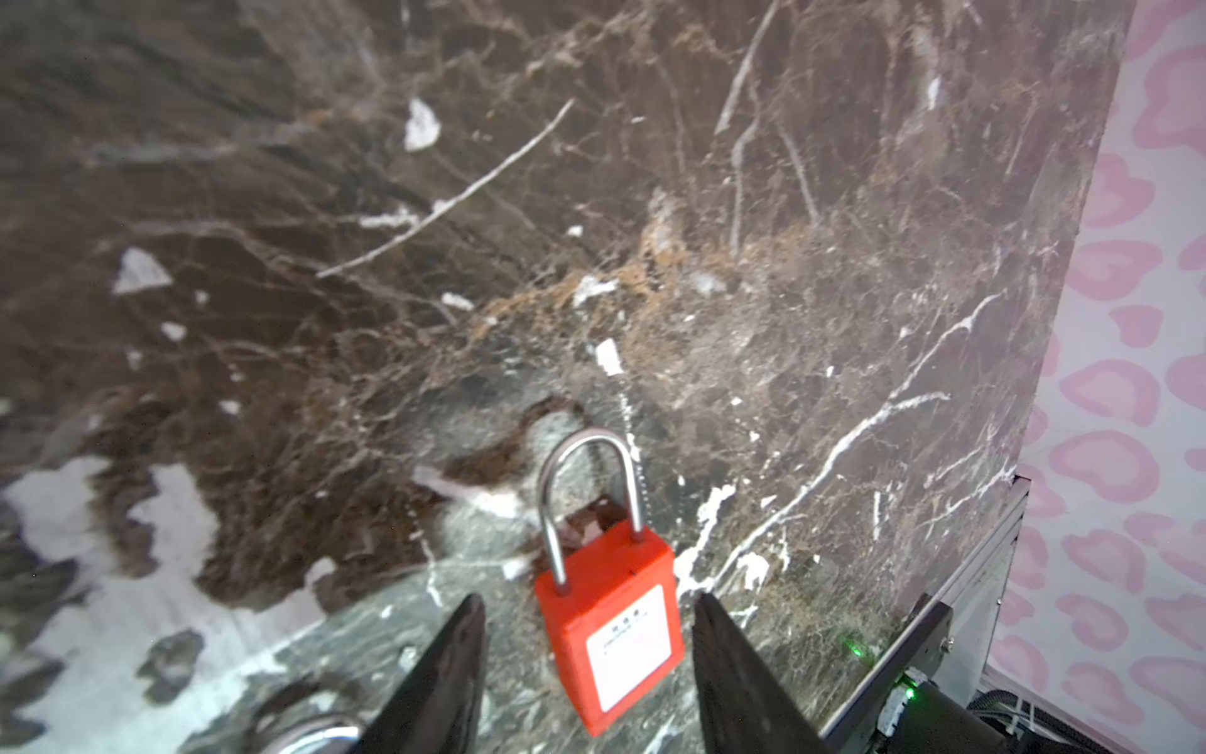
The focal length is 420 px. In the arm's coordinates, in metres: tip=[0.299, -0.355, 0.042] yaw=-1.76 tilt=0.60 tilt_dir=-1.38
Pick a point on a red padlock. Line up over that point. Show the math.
Red padlock: pixel (605, 592)
Where the gripper would land: (521, 541)
Error right in the picture ≈ 0.016 m
Error up in the picture ≈ -0.010 m
Picture right, in the arm's axes = (cos(yaw), sin(yaw)) = (cos(-1.76), sin(-1.76)) = (-0.188, -0.982)
Picture up, in the arm's axes = (-sin(yaw), cos(yaw)) = (0.982, -0.188)
Move = error right * picture right + error up * picture up = 0.016 * (-0.188, -0.982) + (-0.010) * (0.982, -0.188) = (-0.013, -0.014) m
New position = tip + move = (0.299, -0.355) + (-0.013, -0.014) = (0.286, -0.369) m
Length of the move = sqrt((-0.013)^2 + (-0.014)^2) = 0.019 m
Already lined up (within 0.02 m)? 0.019 < 0.02, so yes
